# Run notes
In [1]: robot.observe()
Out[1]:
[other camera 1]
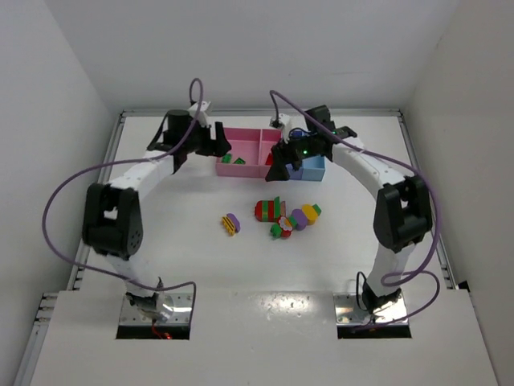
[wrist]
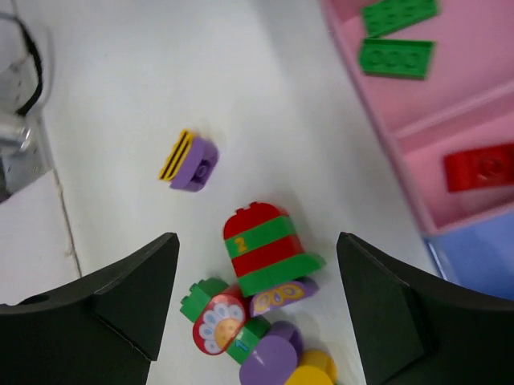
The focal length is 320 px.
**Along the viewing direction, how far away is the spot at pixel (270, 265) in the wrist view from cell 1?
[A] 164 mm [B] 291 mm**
B

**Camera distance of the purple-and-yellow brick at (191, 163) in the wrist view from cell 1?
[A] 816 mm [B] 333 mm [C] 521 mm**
B

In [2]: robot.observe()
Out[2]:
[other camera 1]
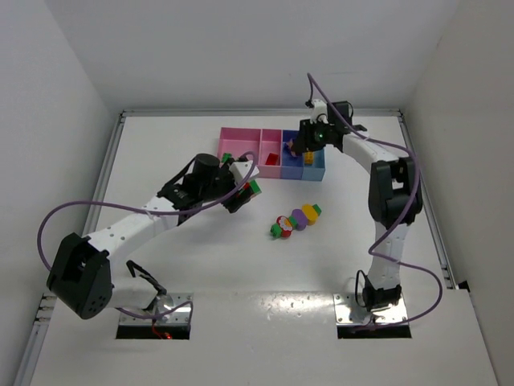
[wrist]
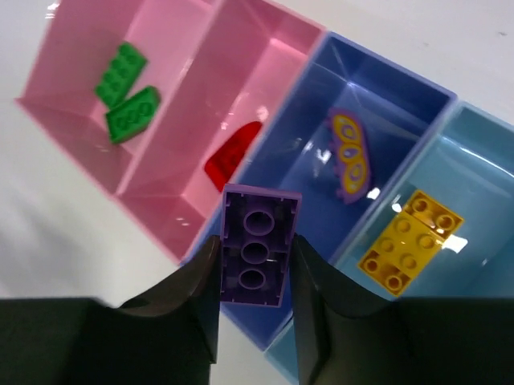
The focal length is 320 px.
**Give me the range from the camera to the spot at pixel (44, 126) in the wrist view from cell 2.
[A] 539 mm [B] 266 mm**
B

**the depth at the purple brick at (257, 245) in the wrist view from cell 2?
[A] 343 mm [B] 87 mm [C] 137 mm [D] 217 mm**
C

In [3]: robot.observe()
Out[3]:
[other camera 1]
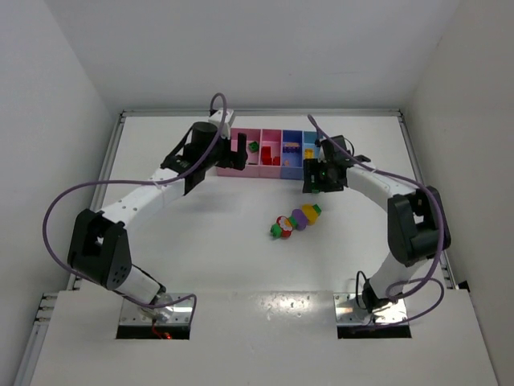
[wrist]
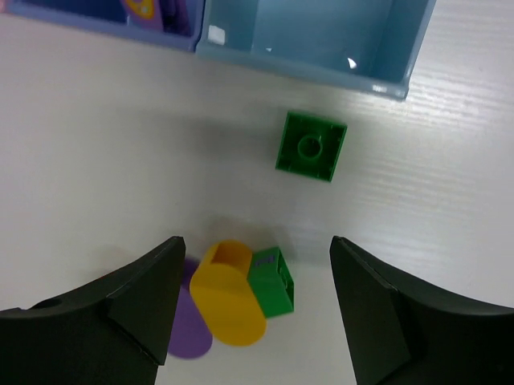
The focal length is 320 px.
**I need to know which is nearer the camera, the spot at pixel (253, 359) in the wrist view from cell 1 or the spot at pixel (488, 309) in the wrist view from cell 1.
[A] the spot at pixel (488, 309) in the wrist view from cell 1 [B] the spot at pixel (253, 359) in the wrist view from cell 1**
A

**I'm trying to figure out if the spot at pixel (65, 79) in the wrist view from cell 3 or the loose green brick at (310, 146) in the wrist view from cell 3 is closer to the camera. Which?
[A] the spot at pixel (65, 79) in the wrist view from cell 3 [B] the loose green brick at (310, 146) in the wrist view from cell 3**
B

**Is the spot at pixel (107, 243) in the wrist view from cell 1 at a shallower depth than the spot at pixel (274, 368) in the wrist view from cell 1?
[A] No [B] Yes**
A

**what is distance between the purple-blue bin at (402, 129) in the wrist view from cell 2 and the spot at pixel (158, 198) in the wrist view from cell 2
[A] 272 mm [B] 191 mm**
B

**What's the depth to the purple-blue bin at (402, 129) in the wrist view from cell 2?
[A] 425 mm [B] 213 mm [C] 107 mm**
B

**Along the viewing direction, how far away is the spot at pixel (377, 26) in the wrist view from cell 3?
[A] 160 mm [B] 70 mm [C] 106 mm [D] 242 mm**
A

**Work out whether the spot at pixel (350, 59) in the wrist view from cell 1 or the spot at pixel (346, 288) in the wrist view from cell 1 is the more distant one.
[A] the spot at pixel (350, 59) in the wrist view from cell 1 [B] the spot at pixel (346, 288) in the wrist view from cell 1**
A

